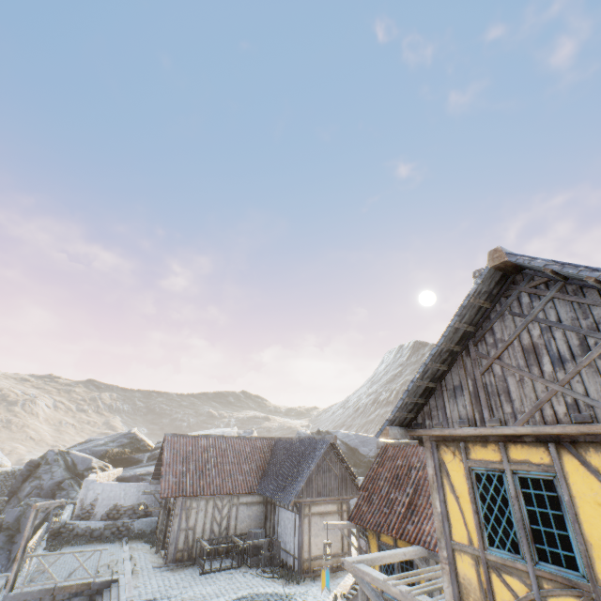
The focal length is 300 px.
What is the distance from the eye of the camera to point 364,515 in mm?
11648

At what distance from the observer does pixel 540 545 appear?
15.4ft

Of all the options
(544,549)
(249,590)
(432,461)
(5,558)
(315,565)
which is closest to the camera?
(544,549)

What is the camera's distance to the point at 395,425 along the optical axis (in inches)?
271

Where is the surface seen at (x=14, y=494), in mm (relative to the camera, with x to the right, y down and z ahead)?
(-24785, 16808, 26047)

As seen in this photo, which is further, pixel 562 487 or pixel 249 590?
pixel 249 590

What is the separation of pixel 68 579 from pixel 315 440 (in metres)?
12.4

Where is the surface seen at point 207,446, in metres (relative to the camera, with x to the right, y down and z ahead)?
(-6.14, 9.59, 19.73)

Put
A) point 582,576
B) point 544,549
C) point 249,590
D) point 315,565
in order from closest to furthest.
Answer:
point 582,576 < point 544,549 < point 249,590 < point 315,565

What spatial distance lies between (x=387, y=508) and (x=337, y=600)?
4713 mm

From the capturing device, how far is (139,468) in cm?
3150

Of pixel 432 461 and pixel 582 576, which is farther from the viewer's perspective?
pixel 432 461

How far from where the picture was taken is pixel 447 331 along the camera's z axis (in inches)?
235

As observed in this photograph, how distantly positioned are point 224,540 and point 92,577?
239 inches

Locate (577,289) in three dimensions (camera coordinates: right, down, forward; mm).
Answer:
(4436, -173, 4820)

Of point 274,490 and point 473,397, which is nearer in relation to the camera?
point 473,397

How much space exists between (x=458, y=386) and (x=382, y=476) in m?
8.62

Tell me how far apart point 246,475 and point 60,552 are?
9.07 metres

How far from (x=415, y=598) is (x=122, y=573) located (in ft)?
48.5

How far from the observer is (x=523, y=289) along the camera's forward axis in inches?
216

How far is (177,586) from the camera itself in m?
12.9

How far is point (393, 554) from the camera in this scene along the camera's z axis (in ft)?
27.9

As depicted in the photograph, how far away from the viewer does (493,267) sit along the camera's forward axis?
215 inches
